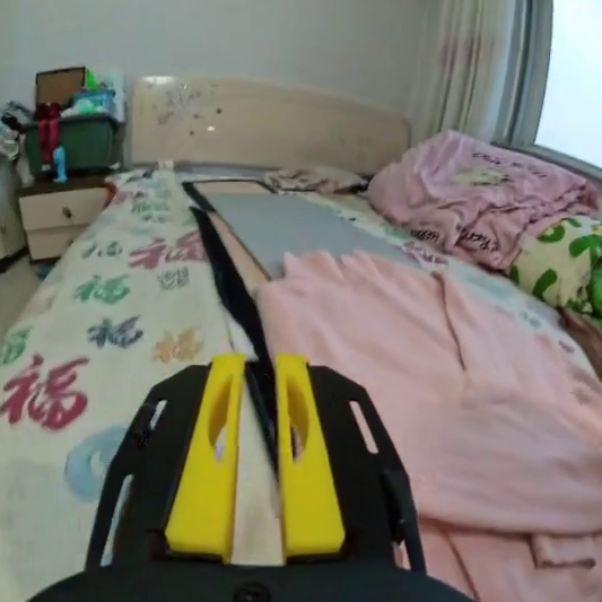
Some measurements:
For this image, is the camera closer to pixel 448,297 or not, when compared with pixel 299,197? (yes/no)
yes

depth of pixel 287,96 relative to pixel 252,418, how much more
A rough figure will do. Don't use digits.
two hundred twenty-four centimetres

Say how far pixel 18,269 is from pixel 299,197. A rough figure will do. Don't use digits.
two hundred twenty-six centimetres

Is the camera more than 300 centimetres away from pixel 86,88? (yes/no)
no

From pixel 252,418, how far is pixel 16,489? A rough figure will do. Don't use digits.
thirty-two centimetres

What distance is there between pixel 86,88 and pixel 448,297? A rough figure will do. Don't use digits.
two hundred seventy-five centimetres

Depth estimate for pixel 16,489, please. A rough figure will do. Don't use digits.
twenty-two centimetres

